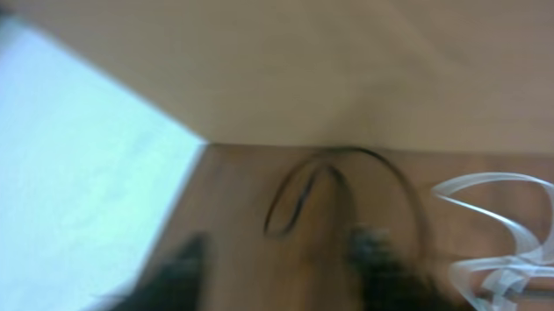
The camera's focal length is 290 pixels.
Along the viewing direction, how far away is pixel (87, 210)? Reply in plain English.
Relative to the camera, pixel (87, 210) sits at a depth of 496 mm.
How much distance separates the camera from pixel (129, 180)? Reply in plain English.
The range from the camera to pixel (129, 180) is 540 mm.
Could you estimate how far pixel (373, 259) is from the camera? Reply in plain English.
Along the camera's viewing axis, pixel (373, 259) is 83 mm out.
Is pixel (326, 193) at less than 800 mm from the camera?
Yes.
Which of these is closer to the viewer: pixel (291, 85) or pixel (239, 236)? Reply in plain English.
In this photo, of pixel (291, 85) and pixel (239, 236), the one closer to the camera is pixel (291, 85).
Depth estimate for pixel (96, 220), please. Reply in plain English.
Pixel (96, 220) has a depth from the camera of 507 mm.
